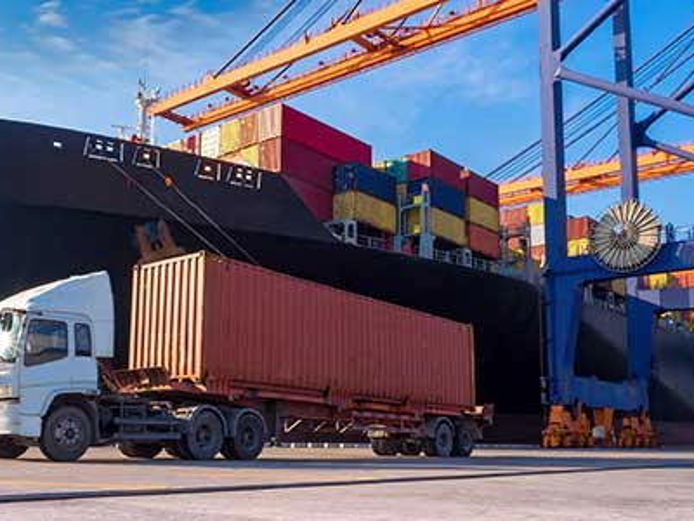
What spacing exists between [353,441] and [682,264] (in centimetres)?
1176

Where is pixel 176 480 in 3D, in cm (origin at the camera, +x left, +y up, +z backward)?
(184, -237, -952)

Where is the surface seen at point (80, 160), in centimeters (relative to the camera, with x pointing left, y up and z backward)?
(614, 230, -2022)

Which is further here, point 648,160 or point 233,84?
point 648,160

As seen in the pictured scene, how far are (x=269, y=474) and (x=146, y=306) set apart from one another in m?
5.83

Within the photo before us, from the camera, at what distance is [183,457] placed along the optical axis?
14.7 meters

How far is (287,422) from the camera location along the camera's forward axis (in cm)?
1766

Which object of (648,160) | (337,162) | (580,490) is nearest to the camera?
(580,490)

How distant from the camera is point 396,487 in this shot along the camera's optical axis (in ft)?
30.7

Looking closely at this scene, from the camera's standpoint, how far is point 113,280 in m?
20.8

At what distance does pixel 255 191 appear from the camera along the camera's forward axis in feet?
73.7

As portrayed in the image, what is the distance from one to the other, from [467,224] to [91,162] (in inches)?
526

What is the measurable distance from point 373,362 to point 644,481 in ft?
25.3

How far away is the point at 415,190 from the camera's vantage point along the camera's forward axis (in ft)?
88.6

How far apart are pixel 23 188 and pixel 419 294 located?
1187 cm

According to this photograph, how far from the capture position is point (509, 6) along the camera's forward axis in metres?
29.0

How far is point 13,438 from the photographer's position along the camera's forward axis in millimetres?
13788

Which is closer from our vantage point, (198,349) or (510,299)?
(198,349)

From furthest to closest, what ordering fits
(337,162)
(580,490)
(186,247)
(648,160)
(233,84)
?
(648,160), (233,84), (337,162), (186,247), (580,490)

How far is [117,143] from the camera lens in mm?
20772

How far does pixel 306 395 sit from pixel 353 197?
9.67 metres

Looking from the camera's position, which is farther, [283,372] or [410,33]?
[410,33]

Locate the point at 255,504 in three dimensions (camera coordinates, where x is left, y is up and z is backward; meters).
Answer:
(0.72, -1.94, -7.05)
